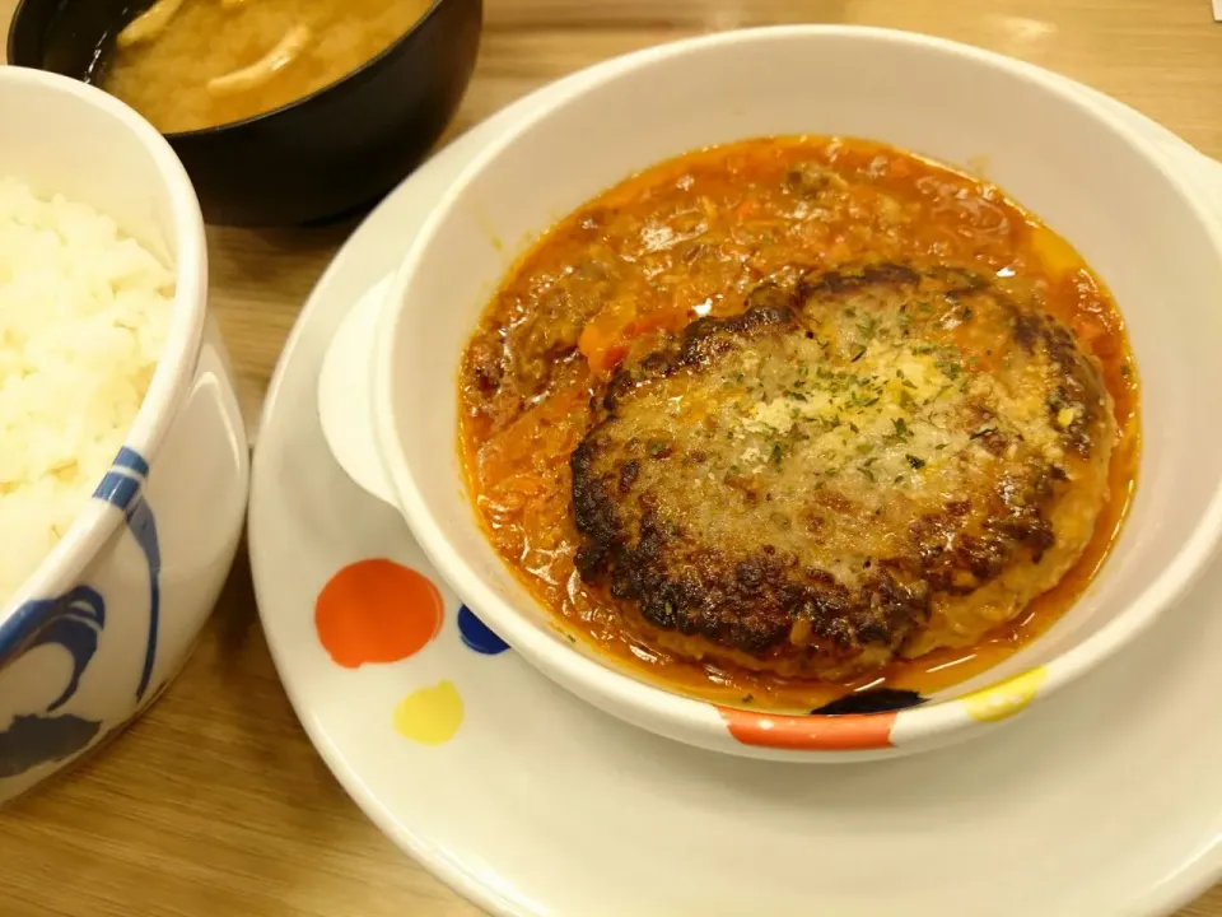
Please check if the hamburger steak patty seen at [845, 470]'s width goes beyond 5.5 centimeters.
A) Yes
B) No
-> A) Yes
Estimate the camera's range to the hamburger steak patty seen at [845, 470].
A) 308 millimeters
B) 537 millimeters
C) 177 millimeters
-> A) 308 millimeters
